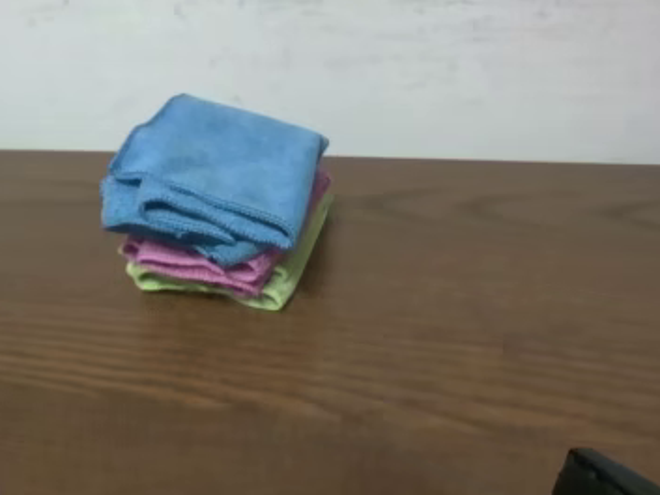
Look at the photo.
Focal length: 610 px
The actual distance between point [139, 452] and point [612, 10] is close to five hundred forty-six millimetres.
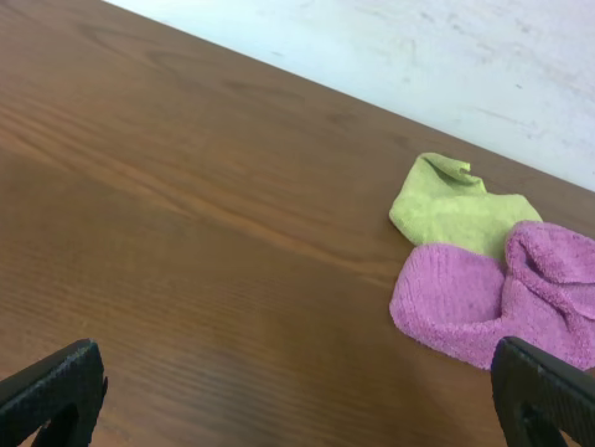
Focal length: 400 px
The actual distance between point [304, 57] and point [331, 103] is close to ninety-four millimetres.
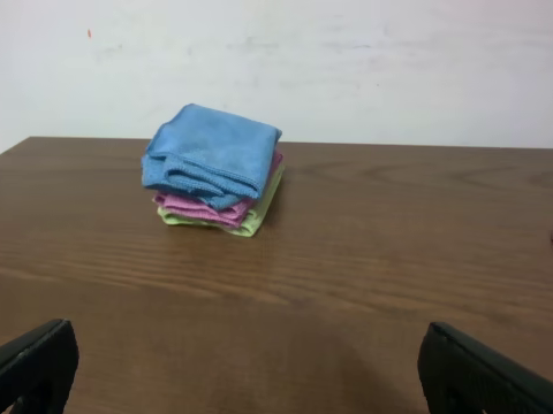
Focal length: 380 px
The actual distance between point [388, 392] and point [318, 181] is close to two hundred ninety-nine millimetres.
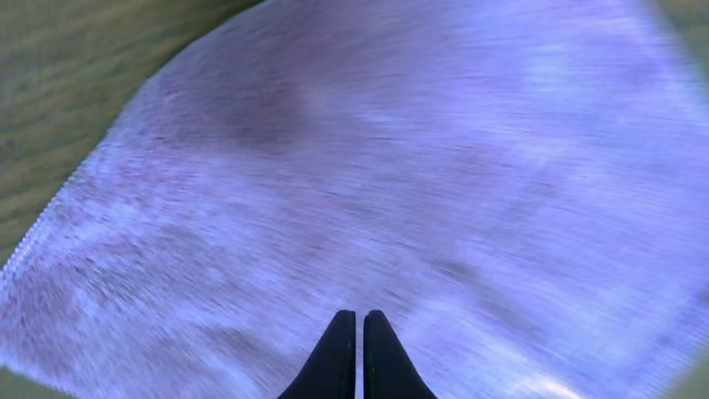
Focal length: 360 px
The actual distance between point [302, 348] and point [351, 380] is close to one hundred ten millimetres.
